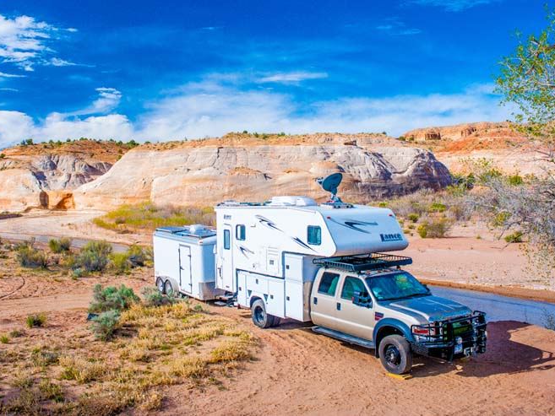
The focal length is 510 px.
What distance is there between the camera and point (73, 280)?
1942 cm

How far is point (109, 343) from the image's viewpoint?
34.4 ft

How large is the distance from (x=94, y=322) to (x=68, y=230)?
112 feet

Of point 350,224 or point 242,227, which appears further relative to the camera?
point 242,227

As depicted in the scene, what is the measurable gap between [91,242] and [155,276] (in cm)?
1295

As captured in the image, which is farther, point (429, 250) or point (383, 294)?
point (429, 250)

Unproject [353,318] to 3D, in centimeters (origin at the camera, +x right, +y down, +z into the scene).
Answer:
(143, 209, 964)

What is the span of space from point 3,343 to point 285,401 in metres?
6.35

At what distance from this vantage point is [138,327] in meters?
11.8

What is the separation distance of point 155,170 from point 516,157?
169 feet

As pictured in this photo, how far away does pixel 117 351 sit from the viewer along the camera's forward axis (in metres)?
9.90

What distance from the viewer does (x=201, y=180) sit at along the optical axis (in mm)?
52553

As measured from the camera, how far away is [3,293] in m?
16.6

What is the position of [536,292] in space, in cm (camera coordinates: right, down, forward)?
(895, 292, 1782)

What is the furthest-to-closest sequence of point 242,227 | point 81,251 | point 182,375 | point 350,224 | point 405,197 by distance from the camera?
point 405,197, point 81,251, point 242,227, point 350,224, point 182,375

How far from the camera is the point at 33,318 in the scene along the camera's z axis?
12.0 m

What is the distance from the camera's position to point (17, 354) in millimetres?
9539

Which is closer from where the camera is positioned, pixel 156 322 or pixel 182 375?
pixel 182 375

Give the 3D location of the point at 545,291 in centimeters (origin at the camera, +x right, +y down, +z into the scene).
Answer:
(925, 289, 1784)

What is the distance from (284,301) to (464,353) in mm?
3943

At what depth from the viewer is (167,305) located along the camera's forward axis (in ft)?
45.6

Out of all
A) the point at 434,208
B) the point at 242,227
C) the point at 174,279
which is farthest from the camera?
the point at 434,208

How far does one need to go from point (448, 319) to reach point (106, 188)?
179 ft
